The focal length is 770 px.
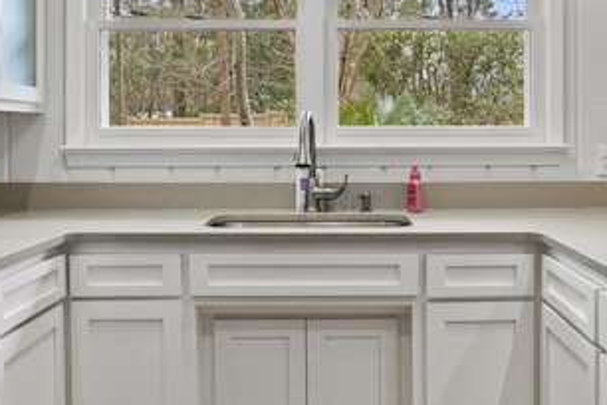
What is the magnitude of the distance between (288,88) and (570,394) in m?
1.47

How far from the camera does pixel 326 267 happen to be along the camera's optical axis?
7.36 feet

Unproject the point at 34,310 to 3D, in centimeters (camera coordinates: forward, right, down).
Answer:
(205, -69, 27)

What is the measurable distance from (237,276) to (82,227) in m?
0.49

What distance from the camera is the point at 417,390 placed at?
89.6 inches

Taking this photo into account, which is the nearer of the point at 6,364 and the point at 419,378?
the point at 6,364

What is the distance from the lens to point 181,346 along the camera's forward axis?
2.27 meters

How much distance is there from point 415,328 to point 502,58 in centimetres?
114

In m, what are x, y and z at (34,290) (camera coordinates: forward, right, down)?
(2.05, -0.69, 0.22)

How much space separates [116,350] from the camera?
2280 mm

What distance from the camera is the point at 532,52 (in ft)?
9.08

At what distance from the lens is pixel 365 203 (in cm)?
265

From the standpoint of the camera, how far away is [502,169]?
8.95 feet

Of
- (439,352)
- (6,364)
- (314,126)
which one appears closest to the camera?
(6,364)

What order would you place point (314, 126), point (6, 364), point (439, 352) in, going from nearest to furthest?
point (6, 364) < point (439, 352) < point (314, 126)

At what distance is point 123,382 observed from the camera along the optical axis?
2.29 meters

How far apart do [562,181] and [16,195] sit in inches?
76.6

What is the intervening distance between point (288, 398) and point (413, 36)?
136 cm

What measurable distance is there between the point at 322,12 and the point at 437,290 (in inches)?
43.8

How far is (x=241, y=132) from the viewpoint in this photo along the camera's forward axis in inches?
112

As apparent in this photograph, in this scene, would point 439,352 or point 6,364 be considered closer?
point 6,364

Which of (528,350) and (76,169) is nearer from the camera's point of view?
(528,350)

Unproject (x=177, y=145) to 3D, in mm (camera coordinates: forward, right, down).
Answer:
(2805, -452, -208)
